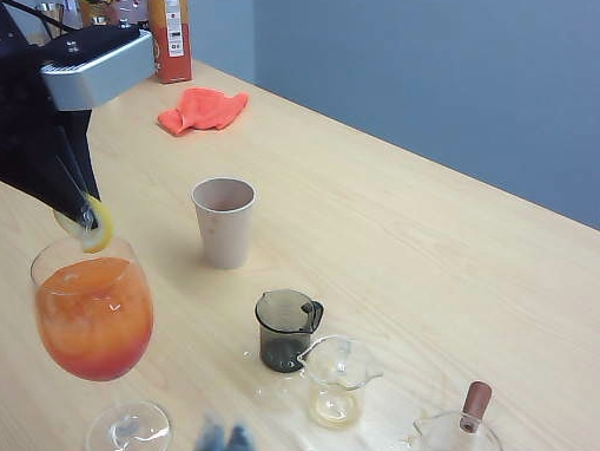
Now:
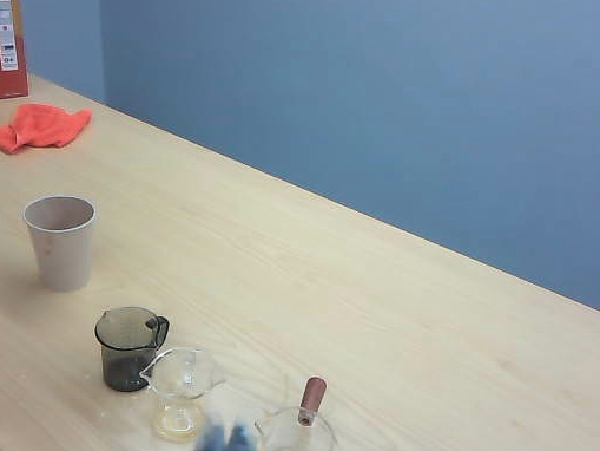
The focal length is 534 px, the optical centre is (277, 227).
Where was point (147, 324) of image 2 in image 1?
[303, 307]
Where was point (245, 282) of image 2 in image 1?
[400, 272]
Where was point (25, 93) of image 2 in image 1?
[189, 78]
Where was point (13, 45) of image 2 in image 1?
[180, 32]
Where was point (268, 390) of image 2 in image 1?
[424, 388]
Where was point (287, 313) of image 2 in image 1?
[444, 308]
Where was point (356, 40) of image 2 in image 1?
[526, 7]
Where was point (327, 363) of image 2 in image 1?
[490, 366]
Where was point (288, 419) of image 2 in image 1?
[449, 423]
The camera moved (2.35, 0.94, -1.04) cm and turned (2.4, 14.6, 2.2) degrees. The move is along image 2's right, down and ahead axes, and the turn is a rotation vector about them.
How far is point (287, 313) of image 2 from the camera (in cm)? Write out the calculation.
Match in image 1: (444, 308)
Lens distortion: small
Without the rotation = (444, 308) rotated by (-2.4, -14.6, -2.2) degrees = (307, 323)
Shift in x = 307 − 287 = 20 px
Pixels from centre = 307 − 277 = 30 px
Depth = (focal length × move right − pixels from centre × move ahead) / shift = (534 × 2.35 − 30 × (-1.04)) / 20 = (1254.9 − (-31.2)) / 20 = 1286.1 / 20 = 64.3 cm
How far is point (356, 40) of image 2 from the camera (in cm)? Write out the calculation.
Match in image 1: (526, 7)
Lens distortion: small
Without the rotation = (526, 7) rotated by (-2.4, -14.6, -2.2) degrees = (365, 42)
Shift in x = 365 − 356 = 9 px, too small to triangulate
Depth ≈ 165.9 cm
